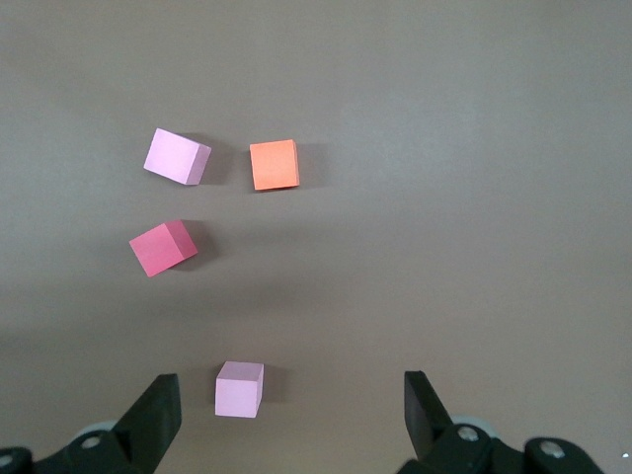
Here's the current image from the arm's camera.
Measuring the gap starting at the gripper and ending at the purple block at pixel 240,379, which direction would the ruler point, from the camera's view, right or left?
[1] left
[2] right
[1] left
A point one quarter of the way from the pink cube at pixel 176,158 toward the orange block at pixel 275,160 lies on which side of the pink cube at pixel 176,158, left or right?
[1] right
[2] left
[1] right
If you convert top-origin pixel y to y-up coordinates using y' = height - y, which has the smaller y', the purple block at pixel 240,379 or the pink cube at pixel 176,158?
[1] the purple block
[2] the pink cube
[1] the purple block
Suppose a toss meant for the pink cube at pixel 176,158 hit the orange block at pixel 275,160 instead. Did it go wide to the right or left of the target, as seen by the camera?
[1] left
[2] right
[2] right
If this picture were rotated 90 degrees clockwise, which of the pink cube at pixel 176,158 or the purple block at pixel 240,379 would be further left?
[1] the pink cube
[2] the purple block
[2] the purple block
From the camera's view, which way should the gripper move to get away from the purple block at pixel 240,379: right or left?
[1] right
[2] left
[1] right
